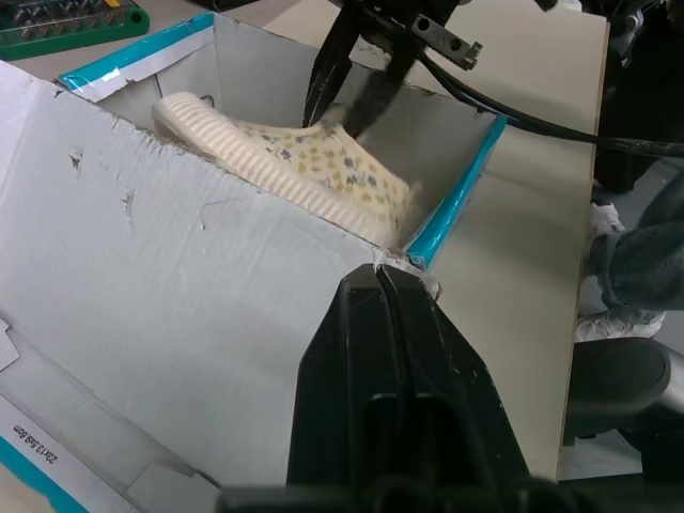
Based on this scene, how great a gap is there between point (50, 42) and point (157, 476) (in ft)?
1.38

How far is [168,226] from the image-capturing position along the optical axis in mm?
161

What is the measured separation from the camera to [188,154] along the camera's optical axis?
15.5cm

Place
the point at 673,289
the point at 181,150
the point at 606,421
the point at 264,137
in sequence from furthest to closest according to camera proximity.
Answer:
the point at 673,289 > the point at 606,421 > the point at 264,137 > the point at 181,150

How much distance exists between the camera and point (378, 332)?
0.220 feet

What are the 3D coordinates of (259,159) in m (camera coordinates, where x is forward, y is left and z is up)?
(0.211, 0.041, 0.049)

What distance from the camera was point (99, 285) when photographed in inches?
6.99

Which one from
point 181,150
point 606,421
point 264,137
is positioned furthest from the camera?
point 606,421

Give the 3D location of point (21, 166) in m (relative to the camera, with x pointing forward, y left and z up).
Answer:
(0.189, 0.146, 0.042)

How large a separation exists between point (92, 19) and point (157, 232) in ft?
1.25

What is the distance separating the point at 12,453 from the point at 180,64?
0.783 ft

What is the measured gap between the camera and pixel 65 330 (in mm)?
190

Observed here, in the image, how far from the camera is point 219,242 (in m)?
0.15

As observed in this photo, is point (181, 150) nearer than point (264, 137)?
Yes

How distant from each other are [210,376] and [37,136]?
0.13 metres

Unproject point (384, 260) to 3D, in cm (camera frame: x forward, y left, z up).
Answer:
(12.7, -1.3, -0.1)

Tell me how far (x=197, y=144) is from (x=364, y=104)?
0.10m

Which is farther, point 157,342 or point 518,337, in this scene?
point 518,337

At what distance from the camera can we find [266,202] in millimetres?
144

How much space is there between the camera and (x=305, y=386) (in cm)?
6.6

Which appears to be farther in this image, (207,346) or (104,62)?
(104,62)

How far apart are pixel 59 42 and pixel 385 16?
363 mm

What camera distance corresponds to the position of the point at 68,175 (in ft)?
0.59
